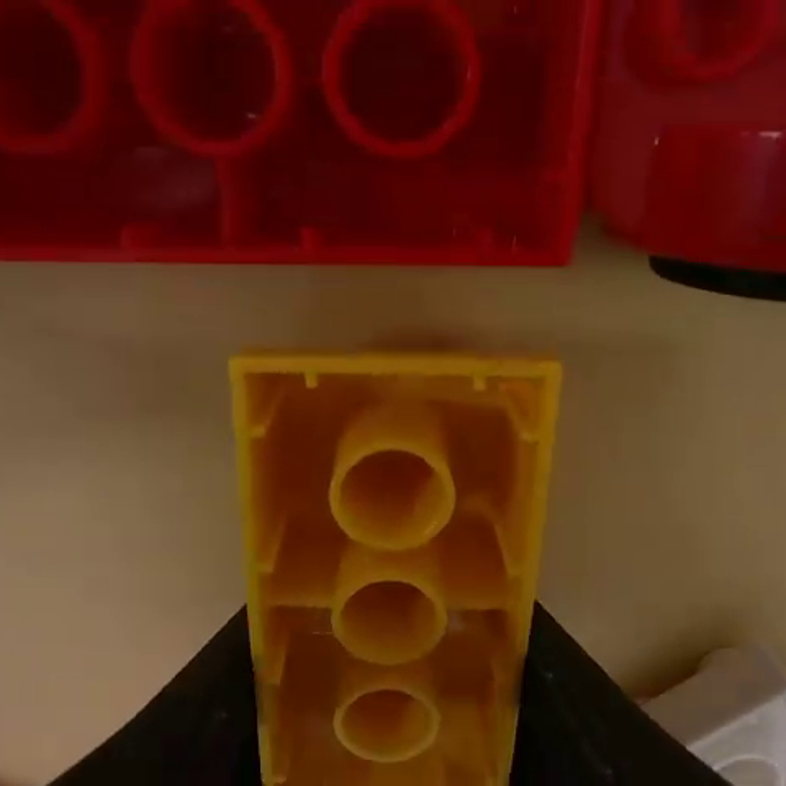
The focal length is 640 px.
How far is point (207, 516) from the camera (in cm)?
9.8
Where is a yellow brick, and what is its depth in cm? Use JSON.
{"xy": [485, 573], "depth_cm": 7.4}
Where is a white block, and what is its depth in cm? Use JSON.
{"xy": [767, 731], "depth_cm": 9.7}
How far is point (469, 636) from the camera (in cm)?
7.9
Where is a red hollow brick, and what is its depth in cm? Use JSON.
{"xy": [225, 182], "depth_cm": 5.7}
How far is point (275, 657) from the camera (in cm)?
7.5
